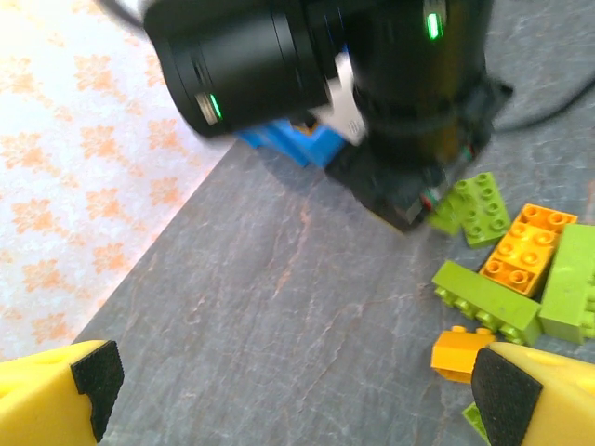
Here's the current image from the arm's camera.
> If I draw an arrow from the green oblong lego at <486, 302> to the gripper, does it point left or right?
left
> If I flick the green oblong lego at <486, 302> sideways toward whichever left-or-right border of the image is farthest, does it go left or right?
left
